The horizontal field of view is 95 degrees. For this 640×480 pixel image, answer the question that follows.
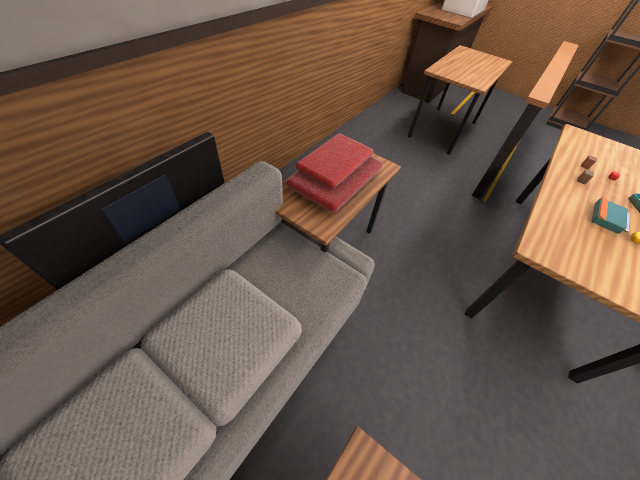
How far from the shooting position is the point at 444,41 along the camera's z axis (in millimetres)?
3445

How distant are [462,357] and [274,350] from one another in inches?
50.45

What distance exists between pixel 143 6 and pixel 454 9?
3598 millimetres

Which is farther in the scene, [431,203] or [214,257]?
[431,203]

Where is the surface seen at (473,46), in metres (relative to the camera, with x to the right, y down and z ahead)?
(2.240, -2.823, 4.312)

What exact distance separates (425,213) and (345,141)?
117.6 cm

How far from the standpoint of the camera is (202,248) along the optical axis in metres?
1.279

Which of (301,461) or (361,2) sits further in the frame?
(361,2)

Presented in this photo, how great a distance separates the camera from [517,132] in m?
2.297

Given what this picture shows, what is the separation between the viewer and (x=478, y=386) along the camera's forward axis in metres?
1.754

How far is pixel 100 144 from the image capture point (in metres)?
1.463

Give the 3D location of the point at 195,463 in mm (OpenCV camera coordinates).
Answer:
(-430, 773, 1022)

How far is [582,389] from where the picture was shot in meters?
1.791

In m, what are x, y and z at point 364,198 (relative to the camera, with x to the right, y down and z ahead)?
(0.262, -0.244, 1.740)

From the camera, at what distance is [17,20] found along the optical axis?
1.049 m

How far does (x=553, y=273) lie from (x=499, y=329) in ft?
2.441

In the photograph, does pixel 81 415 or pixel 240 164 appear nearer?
pixel 81 415

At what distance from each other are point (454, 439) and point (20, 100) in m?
2.514

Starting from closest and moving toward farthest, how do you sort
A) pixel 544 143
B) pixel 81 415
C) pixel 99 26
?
pixel 81 415, pixel 99 26, pixel 544 143

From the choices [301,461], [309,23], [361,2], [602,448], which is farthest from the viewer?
[361,2]

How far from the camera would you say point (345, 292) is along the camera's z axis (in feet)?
5.027

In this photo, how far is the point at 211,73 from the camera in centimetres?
175.3

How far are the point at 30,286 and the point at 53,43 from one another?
1179 mm
